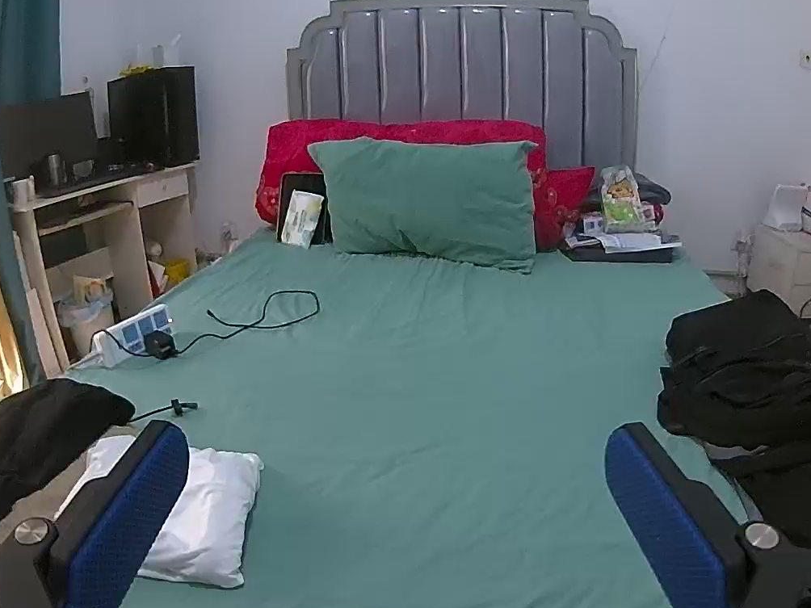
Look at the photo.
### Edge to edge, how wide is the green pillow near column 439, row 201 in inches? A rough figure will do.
13

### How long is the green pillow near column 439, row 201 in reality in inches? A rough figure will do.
24

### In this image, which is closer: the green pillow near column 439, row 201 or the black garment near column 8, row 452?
black garment

